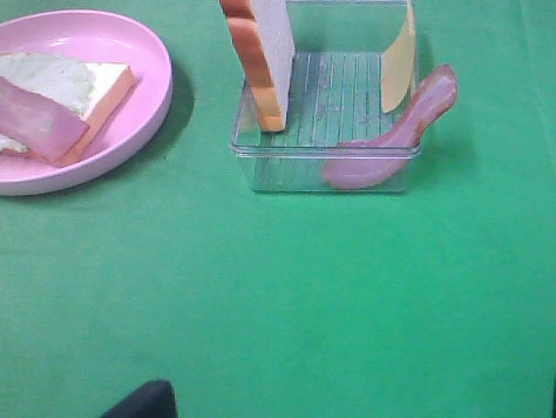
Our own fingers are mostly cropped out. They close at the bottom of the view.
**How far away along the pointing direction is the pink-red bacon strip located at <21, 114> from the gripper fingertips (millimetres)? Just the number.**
347

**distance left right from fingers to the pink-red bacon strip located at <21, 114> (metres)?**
left 0.238

